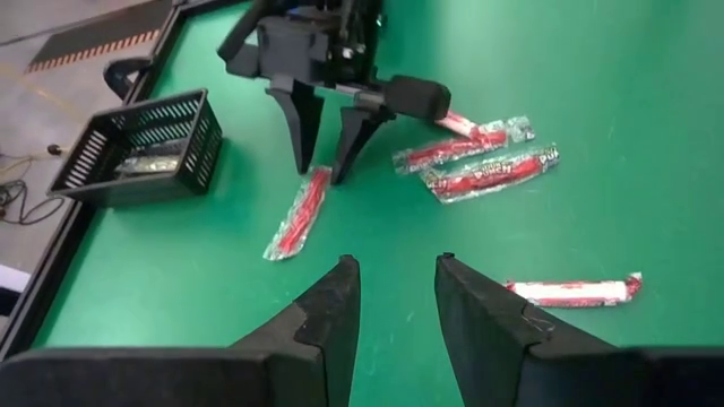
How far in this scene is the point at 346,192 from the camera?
32.0cm

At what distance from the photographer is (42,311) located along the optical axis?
341 millimetres

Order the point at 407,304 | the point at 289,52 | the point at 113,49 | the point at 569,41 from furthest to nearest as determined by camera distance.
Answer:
the point at 113,49 → the point at 569,41 → the point at 407,304 → the point at 289,52

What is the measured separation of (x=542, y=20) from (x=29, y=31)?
4.597m

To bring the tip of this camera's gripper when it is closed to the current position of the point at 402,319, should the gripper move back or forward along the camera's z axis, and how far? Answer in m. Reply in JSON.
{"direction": "forward", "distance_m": 0.142}

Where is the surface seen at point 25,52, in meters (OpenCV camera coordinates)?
(-2.888, -1.316, 3.091)

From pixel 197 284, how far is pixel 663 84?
1.364 ft

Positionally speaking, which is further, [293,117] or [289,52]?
[293,117]

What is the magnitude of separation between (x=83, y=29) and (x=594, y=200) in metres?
4.017

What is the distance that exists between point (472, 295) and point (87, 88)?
10.411 ft

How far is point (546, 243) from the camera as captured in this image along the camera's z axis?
0.250 meters

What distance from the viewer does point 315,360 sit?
0.054m

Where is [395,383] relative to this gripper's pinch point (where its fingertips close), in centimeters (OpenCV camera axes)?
(0.9, 9.4, 12.3)

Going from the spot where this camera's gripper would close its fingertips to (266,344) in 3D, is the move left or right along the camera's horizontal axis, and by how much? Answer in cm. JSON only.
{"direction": "left", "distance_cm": 2.6}

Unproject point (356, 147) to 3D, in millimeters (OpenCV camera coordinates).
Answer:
(-7, -50, 306)

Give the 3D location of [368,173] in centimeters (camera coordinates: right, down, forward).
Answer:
(0.3, -3.0, 32.4)

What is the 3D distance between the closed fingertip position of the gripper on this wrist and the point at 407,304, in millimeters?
155

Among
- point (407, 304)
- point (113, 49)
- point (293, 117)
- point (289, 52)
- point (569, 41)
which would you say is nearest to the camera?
point (289, 52)

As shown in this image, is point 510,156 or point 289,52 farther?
point 510,156

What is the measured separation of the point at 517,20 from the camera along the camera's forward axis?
369 millimetres

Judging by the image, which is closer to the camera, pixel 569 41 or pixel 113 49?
pixel 569 41

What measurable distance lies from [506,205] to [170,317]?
0.286 meters

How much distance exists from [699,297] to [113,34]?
3.643 m

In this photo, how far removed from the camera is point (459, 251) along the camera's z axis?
0.265 metres

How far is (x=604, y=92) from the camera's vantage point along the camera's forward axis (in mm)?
298

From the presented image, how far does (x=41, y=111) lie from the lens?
2479 mm

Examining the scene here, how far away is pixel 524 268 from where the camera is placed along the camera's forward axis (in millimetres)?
246
